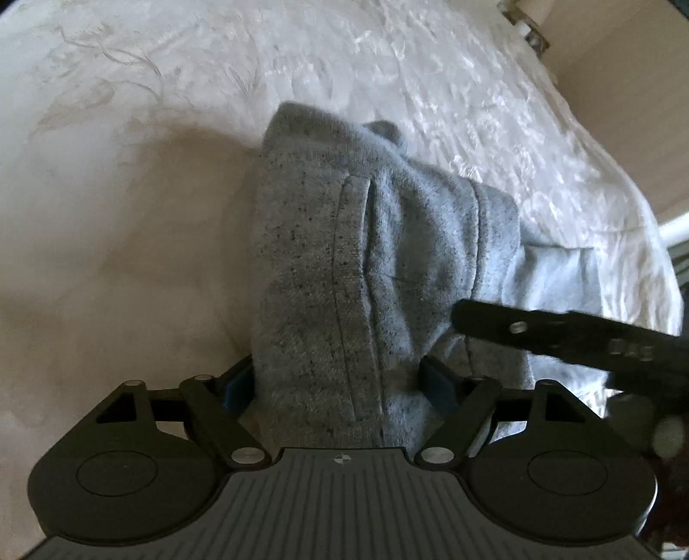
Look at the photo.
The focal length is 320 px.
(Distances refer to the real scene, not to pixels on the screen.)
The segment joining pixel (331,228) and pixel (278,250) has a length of 1.0 in.
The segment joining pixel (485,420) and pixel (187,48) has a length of 12.4 in.
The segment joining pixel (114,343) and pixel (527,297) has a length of 12.1 in.
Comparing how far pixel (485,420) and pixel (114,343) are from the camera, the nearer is pixel (485,420).
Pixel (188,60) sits 7.2 in from the camera.
